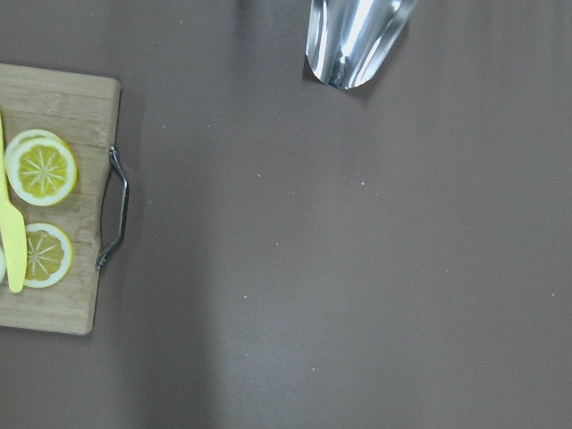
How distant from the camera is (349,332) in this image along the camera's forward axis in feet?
1.345

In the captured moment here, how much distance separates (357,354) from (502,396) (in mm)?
155

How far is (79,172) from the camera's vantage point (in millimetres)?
379

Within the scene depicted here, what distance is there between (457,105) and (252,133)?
20.7 centimetres

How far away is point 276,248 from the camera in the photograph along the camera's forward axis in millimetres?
406

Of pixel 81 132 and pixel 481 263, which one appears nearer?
pixel 81 132

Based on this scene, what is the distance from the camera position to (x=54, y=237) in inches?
14.72

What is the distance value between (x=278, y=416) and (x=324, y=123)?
292 millimetres

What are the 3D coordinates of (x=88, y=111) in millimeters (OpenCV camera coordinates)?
(-183, -94, 380)

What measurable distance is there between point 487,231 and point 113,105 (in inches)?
15.09

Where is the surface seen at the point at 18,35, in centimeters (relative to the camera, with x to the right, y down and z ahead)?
(-25.7, -17.0, 39.3)

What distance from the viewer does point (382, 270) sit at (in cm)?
41.2

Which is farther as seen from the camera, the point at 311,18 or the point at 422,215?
the point at 422,215

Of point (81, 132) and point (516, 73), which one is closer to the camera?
point (81, 132)

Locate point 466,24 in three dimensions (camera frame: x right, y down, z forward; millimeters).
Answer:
(181, -190, 415)

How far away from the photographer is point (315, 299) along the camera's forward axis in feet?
1.340

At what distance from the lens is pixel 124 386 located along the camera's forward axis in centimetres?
39.9

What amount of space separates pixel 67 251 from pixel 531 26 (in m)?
0.503

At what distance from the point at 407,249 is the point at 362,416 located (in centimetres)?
17.1

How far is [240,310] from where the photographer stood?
405 millimetres

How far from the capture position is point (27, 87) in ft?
1.239
